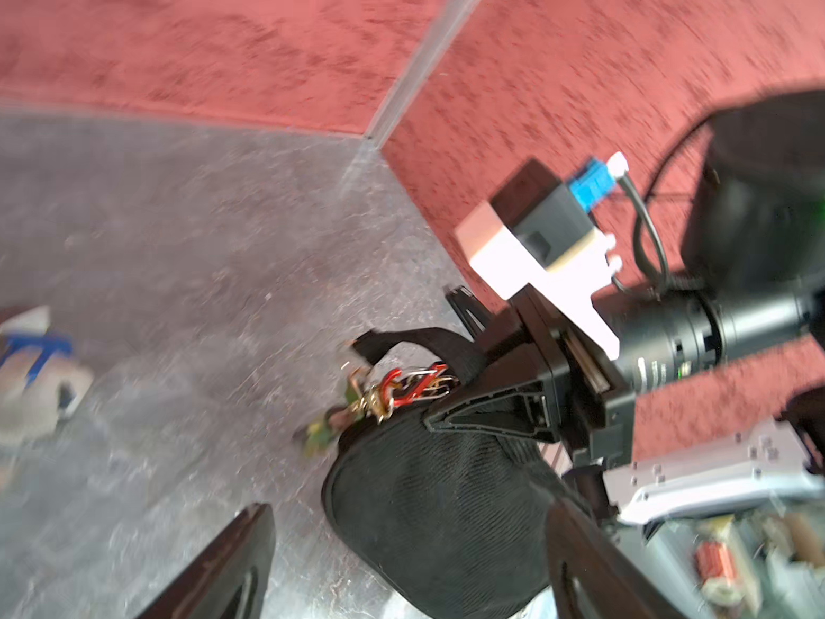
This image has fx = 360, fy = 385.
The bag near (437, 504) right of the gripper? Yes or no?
Yes.
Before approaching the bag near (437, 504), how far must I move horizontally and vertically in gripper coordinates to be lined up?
Right by 0.8 in, down by 5.2 in.
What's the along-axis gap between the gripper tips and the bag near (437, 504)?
Around 4.1 in.
